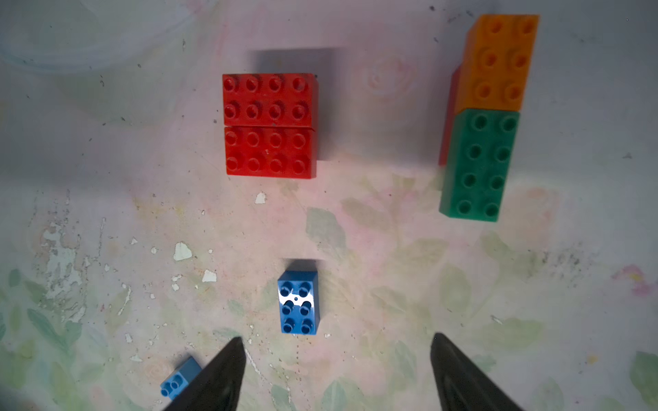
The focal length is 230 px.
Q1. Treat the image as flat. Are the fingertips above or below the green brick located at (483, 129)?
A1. Below.

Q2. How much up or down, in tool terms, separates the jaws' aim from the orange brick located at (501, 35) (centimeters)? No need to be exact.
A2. 11 cm up.

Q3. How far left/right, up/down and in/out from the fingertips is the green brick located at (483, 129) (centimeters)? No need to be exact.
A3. 9 cm to the right, 7 cm up, 8 cm forward.

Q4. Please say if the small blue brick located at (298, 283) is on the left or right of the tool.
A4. Left.

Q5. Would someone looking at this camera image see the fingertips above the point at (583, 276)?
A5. No.

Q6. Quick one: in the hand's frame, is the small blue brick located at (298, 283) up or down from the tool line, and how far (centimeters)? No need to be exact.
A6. 5 cm down.

